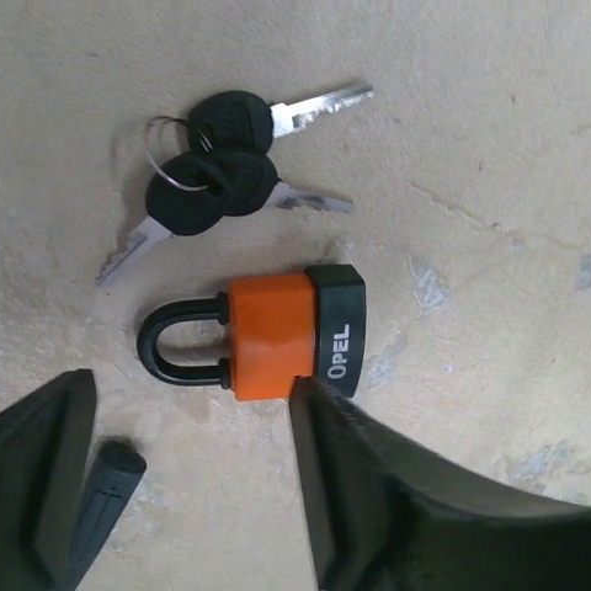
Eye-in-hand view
The forward offset of the padlock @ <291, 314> from the gripper's fingertips along the approach axis is 1.0 in.
Measured from the camera, the key @ <233, 117> is 5.8 in away.
Taken left-right from the claw, the key @ <233, 117> is located 0.4 in to the right.
To line up with the padlock, the gripper must shift right.
